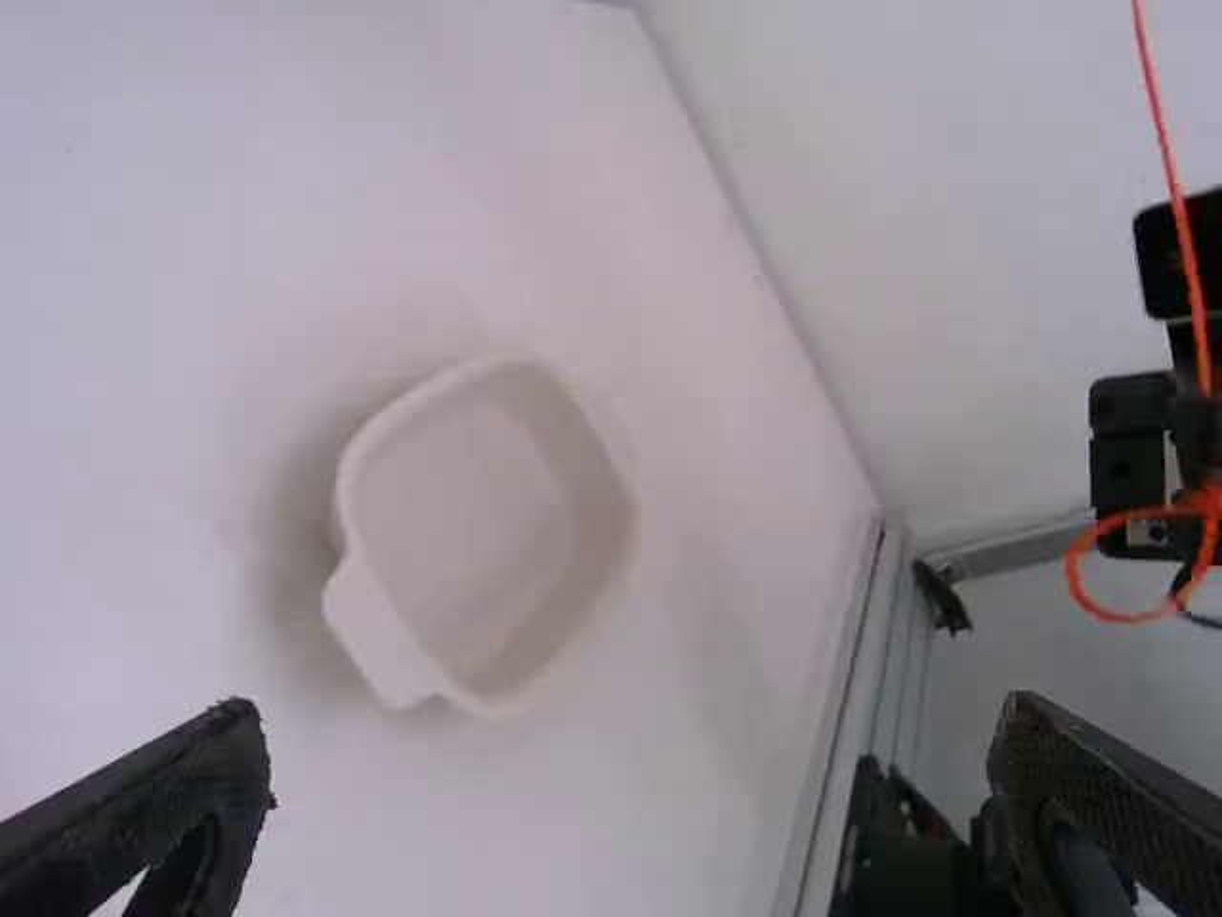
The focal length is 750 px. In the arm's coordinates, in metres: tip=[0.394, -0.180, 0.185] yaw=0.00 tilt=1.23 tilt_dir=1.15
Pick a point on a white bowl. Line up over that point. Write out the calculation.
White bowl: at (478, 526)
Going straight down, the gripper lands at: (63, 857)
Gap right in the image ≈ 0.133 m
Gap up in the image ≈ 0.163 m
Image right, in the arm's axes = (cos(yaw), sin(yaw)) = (cos(0.00), sin(0.00)) = (1.000, 0.000)
Image up, in the arm's axes = (-sin(yaw), cos(yaw)) = (0.000, 1.000)
Move = gap right * image right + gap up * image up = 0.133 * (1.000, 0.000) + 0.163 * (0.000, 1.000) = (0.133, 0.163) m
New position = tip + move = (0.394, -0.180) + (0.133, 0.163) = (0.527, -0.017) m
Distance to move = sqrt(0.133^2 + 0.163^2) = 0.210 m
Lined up to begin with (within 0.02 m)? 0.210 >= 0.02, so no
